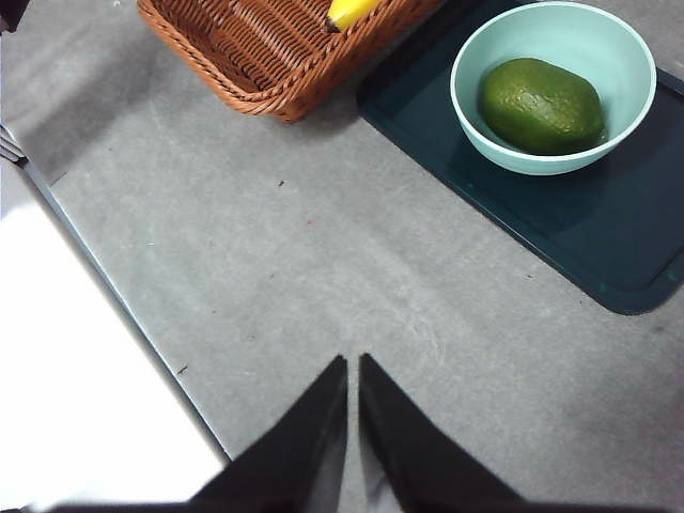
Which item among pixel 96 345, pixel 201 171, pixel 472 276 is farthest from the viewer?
pixel 201 171

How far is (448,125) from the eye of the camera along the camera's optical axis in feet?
1.21

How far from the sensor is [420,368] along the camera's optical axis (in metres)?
0.31

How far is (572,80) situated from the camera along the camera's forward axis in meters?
0.30

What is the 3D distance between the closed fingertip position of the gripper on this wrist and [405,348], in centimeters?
20.1

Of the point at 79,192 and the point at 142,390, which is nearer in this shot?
the point at 142,390

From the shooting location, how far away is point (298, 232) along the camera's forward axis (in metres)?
0.36

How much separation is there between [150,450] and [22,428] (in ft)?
0.35

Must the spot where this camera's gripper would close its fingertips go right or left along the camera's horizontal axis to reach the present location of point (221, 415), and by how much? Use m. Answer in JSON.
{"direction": "left", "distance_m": 0.088}

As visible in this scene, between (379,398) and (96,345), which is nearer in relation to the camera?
(379,398)

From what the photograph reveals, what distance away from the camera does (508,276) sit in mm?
321

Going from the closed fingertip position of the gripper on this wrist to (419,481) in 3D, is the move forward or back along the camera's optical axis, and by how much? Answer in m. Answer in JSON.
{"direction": "back", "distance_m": 0.053}

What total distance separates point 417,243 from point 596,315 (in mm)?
123

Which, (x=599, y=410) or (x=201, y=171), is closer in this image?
(x=599, y=410)

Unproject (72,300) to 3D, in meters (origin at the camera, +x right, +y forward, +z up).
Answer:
(-0.220, 0.384, -0.036)

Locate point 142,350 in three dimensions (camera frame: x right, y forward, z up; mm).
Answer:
(-153, 357, -70)

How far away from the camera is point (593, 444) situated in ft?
0.91

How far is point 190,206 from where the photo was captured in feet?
1.29

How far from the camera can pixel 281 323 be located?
0.34 meters

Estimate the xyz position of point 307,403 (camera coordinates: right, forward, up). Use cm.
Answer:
(-0.8, 9.4, -2.9)

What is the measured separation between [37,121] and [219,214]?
0.23 metres

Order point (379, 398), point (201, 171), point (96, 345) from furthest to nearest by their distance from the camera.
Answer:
point (201, 171)
point (96, 345)
point (379, 398)

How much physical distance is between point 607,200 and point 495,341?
0.12 m

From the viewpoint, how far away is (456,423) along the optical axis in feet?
0.97

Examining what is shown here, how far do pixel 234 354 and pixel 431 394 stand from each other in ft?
0.46

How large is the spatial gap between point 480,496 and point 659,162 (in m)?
0.33

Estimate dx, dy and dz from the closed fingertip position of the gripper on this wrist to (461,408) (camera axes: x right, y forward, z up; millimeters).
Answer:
(68, 176, -66)
